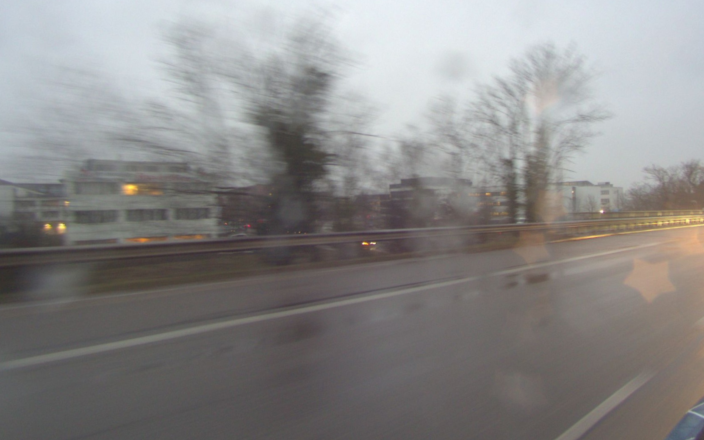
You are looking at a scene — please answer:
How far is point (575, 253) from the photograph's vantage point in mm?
12813

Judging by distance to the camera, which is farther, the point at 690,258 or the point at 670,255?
the point at 670,255

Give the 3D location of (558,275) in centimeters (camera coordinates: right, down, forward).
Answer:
(434, 111, 874)

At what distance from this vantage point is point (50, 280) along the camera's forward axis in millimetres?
9723

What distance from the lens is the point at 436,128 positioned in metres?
24.8

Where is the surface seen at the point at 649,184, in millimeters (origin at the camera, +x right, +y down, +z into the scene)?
(39379, -4571, 54276)

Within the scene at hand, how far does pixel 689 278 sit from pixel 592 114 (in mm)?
17356

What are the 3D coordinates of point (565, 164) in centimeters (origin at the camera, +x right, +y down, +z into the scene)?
(1287, -319, 2487)

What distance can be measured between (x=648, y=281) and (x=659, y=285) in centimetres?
27

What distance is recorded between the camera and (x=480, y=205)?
21307mm

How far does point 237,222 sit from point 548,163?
59.5ft

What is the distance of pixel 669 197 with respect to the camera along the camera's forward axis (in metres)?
54.1

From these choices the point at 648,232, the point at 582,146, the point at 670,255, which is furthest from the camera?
the point at 582,146

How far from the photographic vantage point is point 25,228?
10639 mm

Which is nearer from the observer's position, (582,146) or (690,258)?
(690,258)

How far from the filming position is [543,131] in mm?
23799

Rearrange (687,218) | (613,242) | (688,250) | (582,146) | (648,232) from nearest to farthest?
(688,250) → (613,242) → (648,232) → (582,146) → (687,218)

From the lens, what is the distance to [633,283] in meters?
7.81

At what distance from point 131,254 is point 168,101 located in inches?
347

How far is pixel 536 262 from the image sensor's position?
35.5ft

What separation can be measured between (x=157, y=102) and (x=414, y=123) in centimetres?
1198

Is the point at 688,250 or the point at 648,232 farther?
the point at 648,232

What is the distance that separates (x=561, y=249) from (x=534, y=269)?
4.88 m
